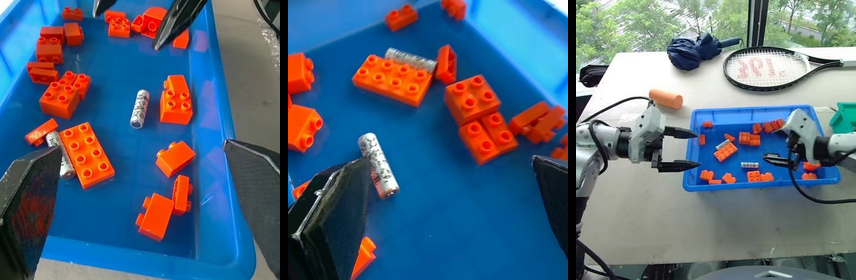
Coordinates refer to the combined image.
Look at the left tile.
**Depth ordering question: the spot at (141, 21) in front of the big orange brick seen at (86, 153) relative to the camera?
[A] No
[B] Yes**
A

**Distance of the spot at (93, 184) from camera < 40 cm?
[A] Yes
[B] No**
A

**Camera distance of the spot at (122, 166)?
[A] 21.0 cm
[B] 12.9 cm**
A

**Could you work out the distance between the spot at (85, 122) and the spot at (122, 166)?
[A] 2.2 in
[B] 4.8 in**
A

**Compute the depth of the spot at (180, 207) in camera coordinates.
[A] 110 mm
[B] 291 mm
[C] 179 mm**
C

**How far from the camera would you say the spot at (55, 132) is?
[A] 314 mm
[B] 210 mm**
B

